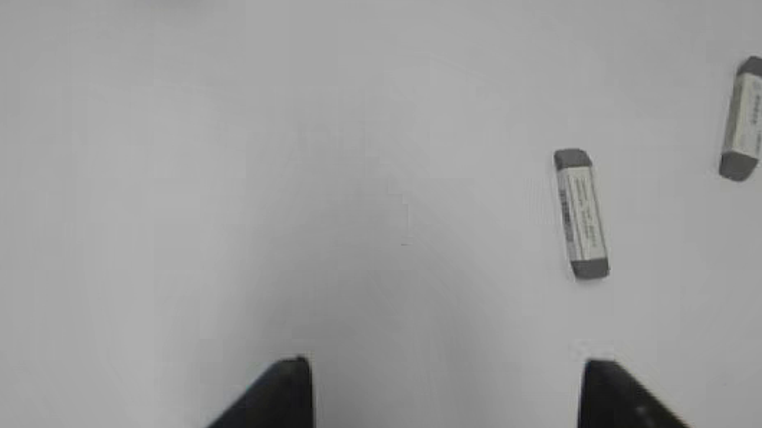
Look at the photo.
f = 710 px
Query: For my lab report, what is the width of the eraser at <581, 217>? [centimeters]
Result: 1.7 centimeters
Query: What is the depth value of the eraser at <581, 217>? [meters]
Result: 0.339 meters
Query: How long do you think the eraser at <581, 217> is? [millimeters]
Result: 64 millimeters
